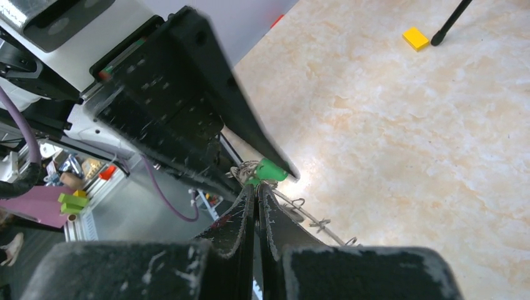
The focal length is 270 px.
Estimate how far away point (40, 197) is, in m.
0.787
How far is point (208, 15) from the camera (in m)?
0.687
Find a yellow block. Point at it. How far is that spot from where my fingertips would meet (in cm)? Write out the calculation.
Where the fingertips would meet: pixel (257, 189), depth ≈ 14.9 cm
Yellow block: pixel (416, 40), depth ≈ 52.7 cm
Forward = object depth − fingertip depth = 52.7 − 14.9 = 37.8 cm
Right of the fingertips ≈ 30.2 cm
Down from the fingertips ≈ -24.0 cm
Total distance = √(forward² + right² + down²) = √(37.8² + 30.2² + (-24.0)²) = 54.0 cm
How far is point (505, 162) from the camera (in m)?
0.405
